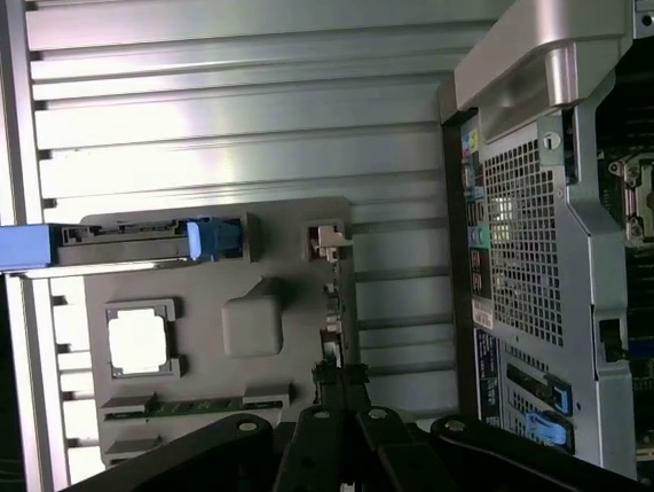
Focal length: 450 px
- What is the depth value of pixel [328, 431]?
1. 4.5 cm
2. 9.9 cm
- 2.
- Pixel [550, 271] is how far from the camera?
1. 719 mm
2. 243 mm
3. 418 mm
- 2.
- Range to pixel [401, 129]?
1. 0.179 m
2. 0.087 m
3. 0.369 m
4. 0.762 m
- 3.
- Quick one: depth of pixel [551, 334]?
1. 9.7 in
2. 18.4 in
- 1.
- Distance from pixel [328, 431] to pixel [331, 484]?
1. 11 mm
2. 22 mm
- 2.
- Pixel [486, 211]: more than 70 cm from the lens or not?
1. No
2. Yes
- 1.
